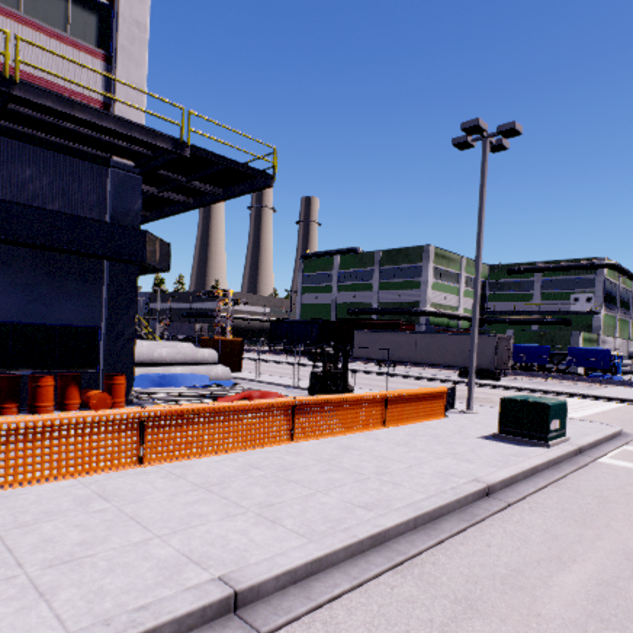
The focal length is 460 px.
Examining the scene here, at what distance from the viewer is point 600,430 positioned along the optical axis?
13.4 meters

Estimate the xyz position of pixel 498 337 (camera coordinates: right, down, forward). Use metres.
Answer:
(13.87, 1.63, 33.82)

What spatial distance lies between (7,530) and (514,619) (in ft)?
18.3

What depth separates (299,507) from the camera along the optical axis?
634cm

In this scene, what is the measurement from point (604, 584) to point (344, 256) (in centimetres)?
6507

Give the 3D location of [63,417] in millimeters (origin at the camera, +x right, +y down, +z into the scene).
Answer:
(-3786, 1562, 7392)

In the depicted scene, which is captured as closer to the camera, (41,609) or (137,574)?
(41,609)

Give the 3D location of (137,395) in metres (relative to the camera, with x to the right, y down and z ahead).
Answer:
(-5.78, 2.66, 15.78)

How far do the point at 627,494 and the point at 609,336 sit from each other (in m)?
60.8

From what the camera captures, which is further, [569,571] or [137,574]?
[569,571]

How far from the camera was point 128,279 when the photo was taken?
16.1 meters

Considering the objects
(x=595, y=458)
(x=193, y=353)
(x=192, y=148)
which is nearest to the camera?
(x=595, y=458)

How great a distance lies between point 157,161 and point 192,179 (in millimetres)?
1653

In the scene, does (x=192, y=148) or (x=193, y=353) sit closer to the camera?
(x=192, y=148)

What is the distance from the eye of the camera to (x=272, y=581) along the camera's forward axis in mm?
4452

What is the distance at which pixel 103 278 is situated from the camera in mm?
15802

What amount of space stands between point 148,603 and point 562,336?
57.1m

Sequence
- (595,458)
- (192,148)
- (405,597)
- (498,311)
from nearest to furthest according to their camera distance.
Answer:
(405,597), (595,458), (192,148), (498,311)

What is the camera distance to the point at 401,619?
414 centimetres

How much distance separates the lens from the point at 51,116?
44.1 feet

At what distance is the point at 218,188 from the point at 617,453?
15.8m

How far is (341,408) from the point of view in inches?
450

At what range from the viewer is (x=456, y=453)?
9.78 m
